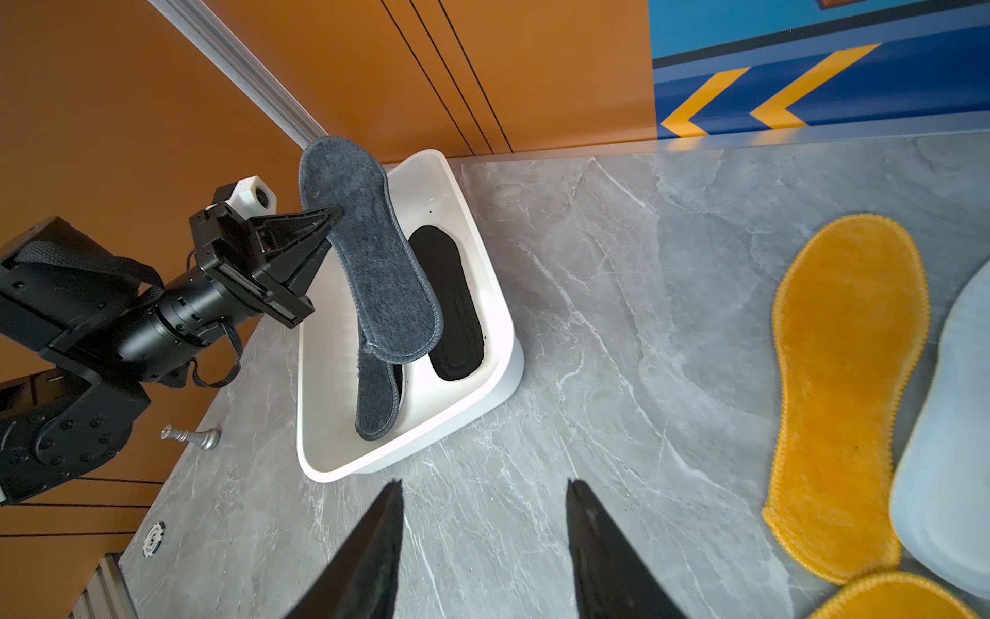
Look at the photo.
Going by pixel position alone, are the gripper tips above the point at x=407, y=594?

yes

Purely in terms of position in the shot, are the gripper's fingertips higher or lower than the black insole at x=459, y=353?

lower

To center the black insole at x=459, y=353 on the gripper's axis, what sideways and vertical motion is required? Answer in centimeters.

3.0 to the left and 12.9 down

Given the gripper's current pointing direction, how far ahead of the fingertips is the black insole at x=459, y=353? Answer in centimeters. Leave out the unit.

25.5

